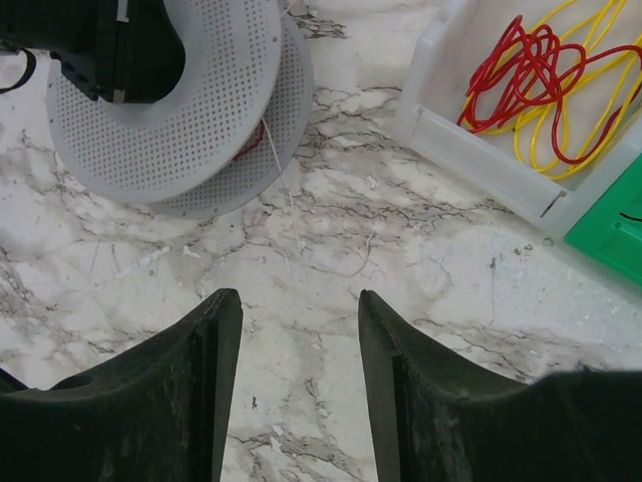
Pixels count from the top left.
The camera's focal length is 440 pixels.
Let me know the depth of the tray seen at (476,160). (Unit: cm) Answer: about 25.4 cm
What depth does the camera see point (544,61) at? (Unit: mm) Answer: about 266 mm
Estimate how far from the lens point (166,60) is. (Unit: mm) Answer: about 288 mm
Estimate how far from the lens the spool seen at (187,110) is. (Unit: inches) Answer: about 11.4 in
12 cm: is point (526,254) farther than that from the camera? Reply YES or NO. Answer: YES
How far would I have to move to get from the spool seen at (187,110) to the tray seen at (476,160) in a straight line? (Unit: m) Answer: about 0.188 m
